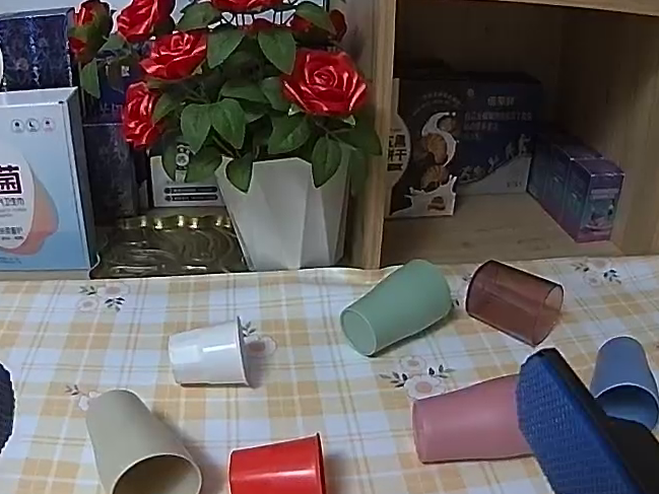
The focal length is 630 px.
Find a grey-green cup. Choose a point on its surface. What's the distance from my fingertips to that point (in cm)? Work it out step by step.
Where the fingertips would meet: pixel (260, 340), depth: about 13.1 cm
Grey-green cup: pixel (408, 301), depth: about 61.0 cm
Ahead = object depth - fingertip depth = 61.0 - 13.1 = 47.9 cm
Right of the fingertips: about 14.8 cm
Down from the fingertips: about 9.1 cm
Distance = sqrt(ahead^2 + right^2 + down^2) = sqrt(47.9^2 + 14.8^2 + 9.1^2) = 51.0 cm
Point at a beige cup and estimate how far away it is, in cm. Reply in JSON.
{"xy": [172, 485], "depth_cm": 44.3}
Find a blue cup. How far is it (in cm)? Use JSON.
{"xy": [622, 379], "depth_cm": 45.1}
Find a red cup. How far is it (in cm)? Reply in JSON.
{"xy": [273, 480], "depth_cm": 40.7}
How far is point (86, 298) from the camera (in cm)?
70.8
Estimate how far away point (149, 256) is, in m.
0.85
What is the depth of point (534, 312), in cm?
59.8
